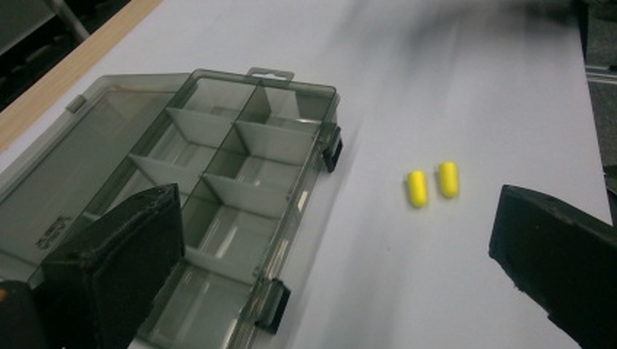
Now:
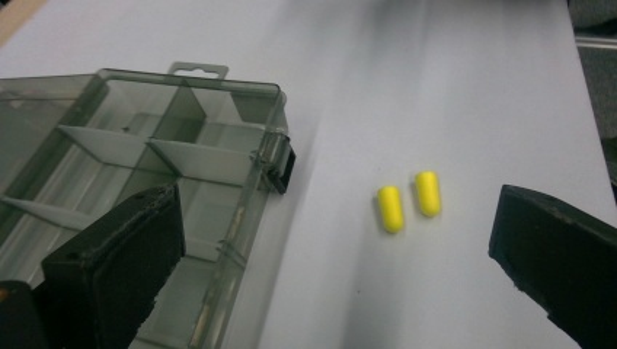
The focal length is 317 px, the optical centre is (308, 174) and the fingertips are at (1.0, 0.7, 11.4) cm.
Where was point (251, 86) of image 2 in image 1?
[312, 87]
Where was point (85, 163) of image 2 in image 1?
[175, 140]
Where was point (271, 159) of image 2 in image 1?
[327, 141]
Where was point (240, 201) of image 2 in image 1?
[298, 176]
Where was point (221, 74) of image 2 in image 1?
[288, 78]
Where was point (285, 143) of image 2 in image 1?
[337, 131]
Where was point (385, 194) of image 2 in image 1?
[414, 177]
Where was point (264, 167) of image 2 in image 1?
[320, 148]
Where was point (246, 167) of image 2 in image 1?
[306, 148]
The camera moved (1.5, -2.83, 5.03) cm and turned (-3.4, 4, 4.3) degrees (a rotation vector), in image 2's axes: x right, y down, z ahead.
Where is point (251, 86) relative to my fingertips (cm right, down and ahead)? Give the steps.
Same point in image 1: (312, 87)
Lens distortion: small
With the camera's turn undone = (312, 87) rotated by (3.4, -4, -4.3) degrees = (282, 67)
Parallax in x = 282 − 251 = 31 px
Pixels from centre = 282 − 308 = -26 px
Depth = (focal length × move right − pixels from centre × move ahead) / parallax = (317 × 1.5 − (-26) × 5.03) / 31 = (475.5 − (-130.78)) / 31 = 606.28 / 31 = 19.6 cm
Right of the camera = (x − centre x) × depth / focal length = (251 − 308) × 19.6 / 317 = -3.5 cm
Down from the camera = (y − centre y) × depth / focal length = (86 − 174) × 19.6 / 317 = -5.4 cm
From the fingertips = (right, down, depth) − fingertips = (-3.5, -5.4, 19.6) − (1.0, 0.7, 11.4) = (-4.5, -6.1, 8.2) cm
Between the fingers? no
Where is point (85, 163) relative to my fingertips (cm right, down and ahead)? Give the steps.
Same point in image 1: (175, 140)
Lens distortion: small
With the camera's turn undone = (175, 140) rotated by (3.4, -4, -4.3) degrees = (144, 131)
Parallax in x = 144 − 85 = 59 px
Pixels from centre = 144 − 308 = -164 px
Depth = (focal length × move right − pixels from centre × move ahead) / parallax = (317 × 1.5 − (-164) × 5.03) / 59 = (475.5 − (-824.92)) / 59 = 1300.42 / 59 = 22.0 cm
Right of the camera ≈ -15.7 cm
Down from the camera ≈ -0.8 cm
From the fingertips = (right, down, depth) − fingertips = (-15.7, -0.8, 22.0) − (1.0, 0.7, 11.4) = (-16.7, -1.5, 10.6) cm
Between the fingers? no
